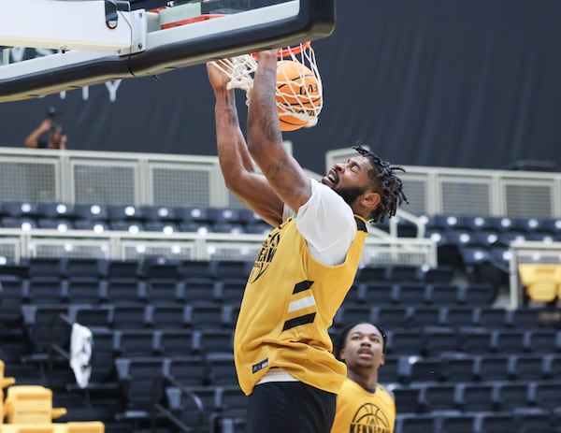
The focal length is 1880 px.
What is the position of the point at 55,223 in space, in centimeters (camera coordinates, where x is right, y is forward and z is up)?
(-237, 1981, -8)

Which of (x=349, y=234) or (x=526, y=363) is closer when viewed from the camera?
(x=349, y=234)

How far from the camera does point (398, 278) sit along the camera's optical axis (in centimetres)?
2056

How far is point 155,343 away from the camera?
15818mm

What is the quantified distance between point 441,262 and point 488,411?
632 cm

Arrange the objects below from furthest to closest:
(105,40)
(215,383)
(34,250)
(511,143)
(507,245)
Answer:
(511,143) → (507,245) → (34,250) → (215,383) → (105,40)

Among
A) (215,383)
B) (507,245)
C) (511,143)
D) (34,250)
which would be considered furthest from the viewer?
(511,143)

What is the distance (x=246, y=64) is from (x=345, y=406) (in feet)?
8.96

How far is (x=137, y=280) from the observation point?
720 inches

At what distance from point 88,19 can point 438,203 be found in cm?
1905

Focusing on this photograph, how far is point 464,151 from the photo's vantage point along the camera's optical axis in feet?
89.5

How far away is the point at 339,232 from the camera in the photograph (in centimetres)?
581

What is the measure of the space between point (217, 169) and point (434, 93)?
5.72 m

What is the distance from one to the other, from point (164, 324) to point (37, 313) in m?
1.25

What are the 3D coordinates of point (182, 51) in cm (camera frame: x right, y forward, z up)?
(-27, 516, 45)

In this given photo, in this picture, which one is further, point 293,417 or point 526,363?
point 526,363

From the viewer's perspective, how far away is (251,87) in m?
5.99

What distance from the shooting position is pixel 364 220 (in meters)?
6.27

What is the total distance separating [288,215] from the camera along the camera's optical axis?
21.4 ft

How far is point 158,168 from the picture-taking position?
2216 cm

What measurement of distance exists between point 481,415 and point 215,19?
35.6 feet

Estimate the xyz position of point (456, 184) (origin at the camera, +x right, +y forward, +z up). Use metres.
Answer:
(2.31, 24.64, 0.42)

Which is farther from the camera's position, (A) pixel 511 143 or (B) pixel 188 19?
(A) pixel 511 143
